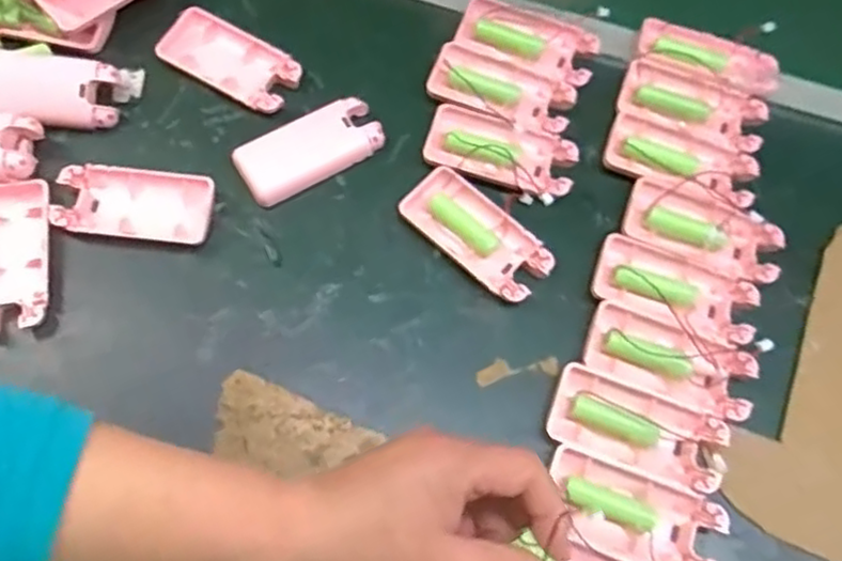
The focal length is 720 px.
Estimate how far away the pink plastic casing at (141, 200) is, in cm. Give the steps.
Edges: (51, 206), (211, 223)
Actual size ≈ 10.0 cm
Apparent size = √((211 − 51)² + (223 − 206)²) = 161 px
Depth = focal length × actual size ÷ apparent size = 720 × 10.0 ÷ 161 = 44.7 cm
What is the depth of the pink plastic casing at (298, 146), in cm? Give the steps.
Edges: (246, 186), (377, 121)
Actual size ≈ 9.5 cm
Apparent size = √((377 − 246)² + (186 − 121)²) = 146 px
Depth = focal length × actual size ÷ apparent size = 720 × 9.5 ÷ 146 = 46.8 cm
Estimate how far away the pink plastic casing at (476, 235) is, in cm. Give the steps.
Edges: (407, 193), (529, 296)
Actual size ≈ 10.0 cm
Apparent size = √((529 − 407)² + (296 − 193)²) = 160 px
Depth = focal length × actual size ÷ apparent size = 720 × 10.0 ÷ 160 = 45.0 cm
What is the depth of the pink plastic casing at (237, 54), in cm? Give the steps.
Edges: (174, 22), (295, 88)
Actual size ≈ 9.4 cm
Apparent size = √((295 − 174)² + (88 − 22)²) = 138 px
Depth = focal length × actual size ÷ apparent size = 720 × 9.4 ÷ 138 = 49.0 cm
